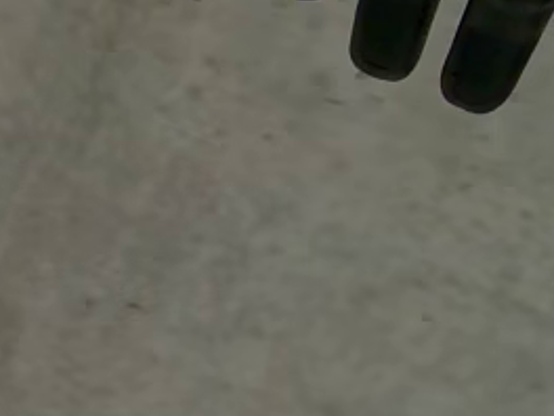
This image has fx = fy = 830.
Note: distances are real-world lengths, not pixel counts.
Quick check: how far is the spot at [536, 318] from the spot at [292, 377]?
Answer: About 19.4 cm.
Distance of the spot at [118, 362] relative to the spot at [225, 320]?
Answer: That's roughly 10.1 cm.
Check whether the distance from the camera to the spot at [118, 362] is below 100 cm.
Answer: Yes.
How far does the spot at [292, 377] lie from the point of view of this shot?
Answer: Its depth is about 68.6 cm.
How far off is the spot at [536, 318] from whoever took this picture?
Answer: Somewhere near 67.3 cm.
distance camera the spot at [372, 282]
Answer: 68.3 cm or so.
